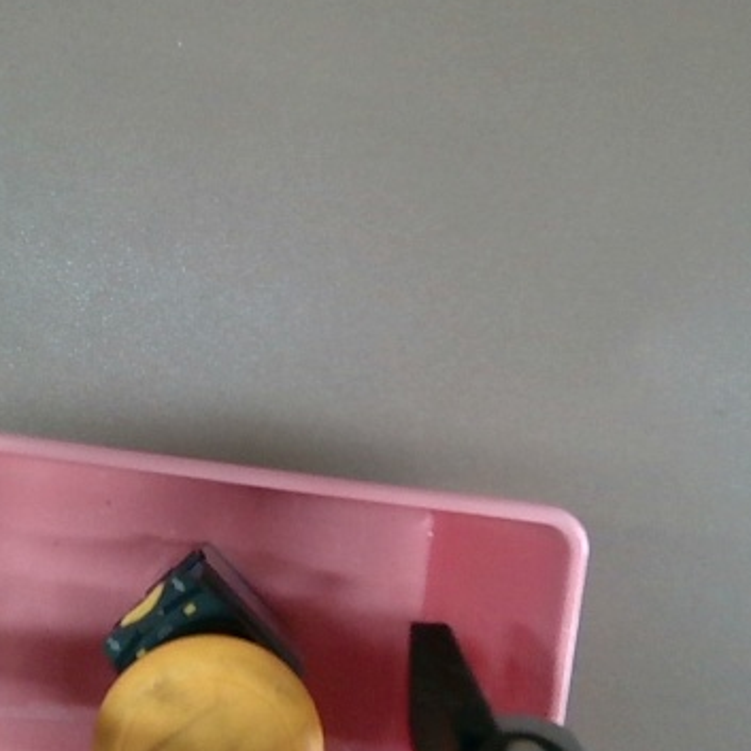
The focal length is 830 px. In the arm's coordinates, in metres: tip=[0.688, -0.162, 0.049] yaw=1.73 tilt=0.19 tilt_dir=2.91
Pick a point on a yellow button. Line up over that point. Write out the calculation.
Yellow button: pixel (205, 730)
Where the gripper would land: (206, 651)
Error right in the picture ≈ -0.001 m
Error up in the picture ≈ -0.004 m
Picture right, in the arm's axes = (cos(yaw), sin(yaw)) = (cos(1.73), sin(1.73)) = (-0.159, 0.987)
Picture up, in the arm's axes = (-sin(yaw), cos(yaw)) = (-0.987, -0.159)
Move = error right × picture right + error up × picture up = -0.001 × (-0.159, 0.987) + (-0.004) × (-0.987, -0.159) = (0.004, 0.000) m
Goal = tip + move = (0.688, -0.162) + (0.004, 0.000) = (0.692, -0.162) m
Distance to move = √(0.004² + 0.000²) = 0.004 m
Lined up to begin with (within 0.02 m)? 0.004 < 0.02, so yes
